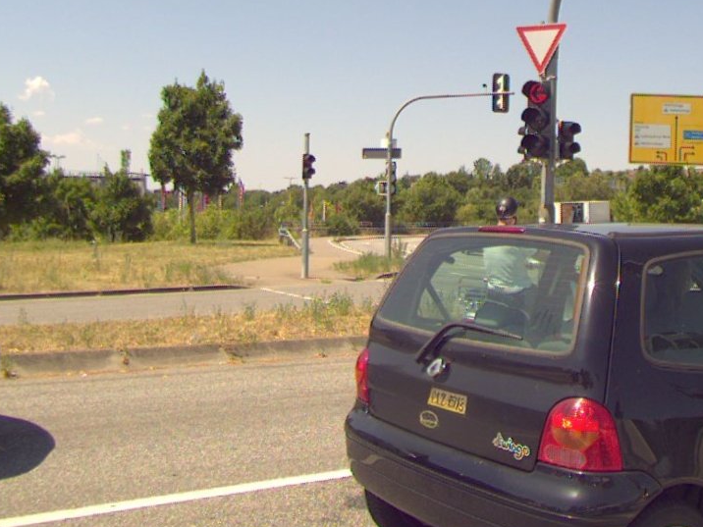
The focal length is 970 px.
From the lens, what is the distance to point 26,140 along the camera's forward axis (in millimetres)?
43152

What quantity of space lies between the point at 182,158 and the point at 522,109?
3215 centimetres

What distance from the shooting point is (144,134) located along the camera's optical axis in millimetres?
46597

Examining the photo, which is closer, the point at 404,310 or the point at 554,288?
the point at 554,288

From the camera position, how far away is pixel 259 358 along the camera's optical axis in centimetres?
894

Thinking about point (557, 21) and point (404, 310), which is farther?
point (557, 21)

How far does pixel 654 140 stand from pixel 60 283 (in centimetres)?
3892

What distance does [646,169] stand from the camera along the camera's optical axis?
199ft

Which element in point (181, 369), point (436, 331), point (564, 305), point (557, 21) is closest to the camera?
point (564, 305)

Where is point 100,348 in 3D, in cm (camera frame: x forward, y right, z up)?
(850, -214, -70)

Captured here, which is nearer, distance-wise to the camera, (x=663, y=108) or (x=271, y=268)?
(x=271, y=268)

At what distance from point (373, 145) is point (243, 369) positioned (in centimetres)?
2640

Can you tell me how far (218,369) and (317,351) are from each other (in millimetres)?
1426

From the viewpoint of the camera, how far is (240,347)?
30.7ft

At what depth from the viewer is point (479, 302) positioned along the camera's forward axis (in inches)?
149

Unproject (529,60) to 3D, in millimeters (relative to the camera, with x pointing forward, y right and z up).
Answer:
(14538, 2746, 2986)

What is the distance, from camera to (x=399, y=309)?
4.00 metres

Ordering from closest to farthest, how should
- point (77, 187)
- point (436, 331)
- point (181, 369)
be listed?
point (436, 331) < point (181, 369) < point (77, 187)

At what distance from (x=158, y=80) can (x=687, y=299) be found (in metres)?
44.0

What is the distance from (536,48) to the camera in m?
14.5

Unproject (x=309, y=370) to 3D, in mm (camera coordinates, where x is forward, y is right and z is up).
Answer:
(8528, -350, -888)

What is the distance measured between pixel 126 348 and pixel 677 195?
5525 cm

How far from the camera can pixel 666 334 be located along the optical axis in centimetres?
410
